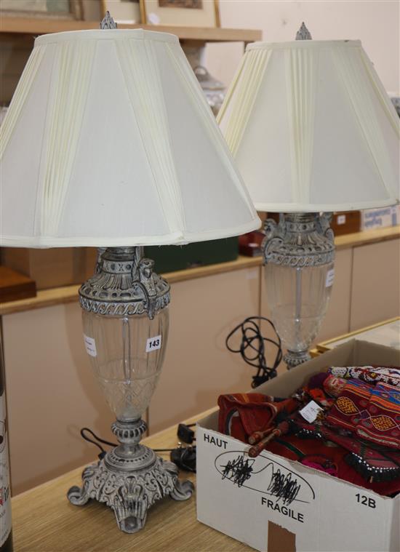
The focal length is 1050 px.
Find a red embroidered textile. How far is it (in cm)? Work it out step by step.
Location: (250, 413)
Endpoints: (218, 420), (298, 403)
Size in the image = sqrt((298 - 218)^2 + (420 - 403)^2) = 82 px
Actual size: about 12.8 cm
Depth = focal length * actual size / size in the image = 1050 * 12.8 / 82 = 163.9 cm
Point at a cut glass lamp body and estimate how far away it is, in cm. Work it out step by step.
Location: (126, 382)
Endpoints: (122, 247), (131, 531)
Size in the image = sqrt((131 - 122)^2 + (531 - 247)^2) = 284 px
Actual size: about 43.8 cm
Depth = focal length * actual size / size in the image = 1050 * 43.8 / 284 = 161.9 cm
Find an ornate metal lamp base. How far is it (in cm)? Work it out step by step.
Location: (131, 479)
Endpoints: (68, 491), (177, 470)
Size in the image = sqrt((177 - 68)^2 + (491 - 470)^2) = 111 px
Actual size: about 17.7 cm
Depth = focal length * actual size / size in the image = 1050 * 17.7 / 111 = 167.4 cm
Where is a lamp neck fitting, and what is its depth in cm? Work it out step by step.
Location: (124, 285)
Endpoints: (83, 284), (169, 287)
Size in the image = sqrt((169 - 83)^2 + (287 - 284)^2) = 86 px
Actual size: about 12.9 cm
Depth = focal length * actual size / size in the image = 1050 * 12.9 / 86 = 157.5 cm
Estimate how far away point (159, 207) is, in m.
1.401
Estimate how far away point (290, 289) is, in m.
1.923
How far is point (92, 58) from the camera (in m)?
1.415
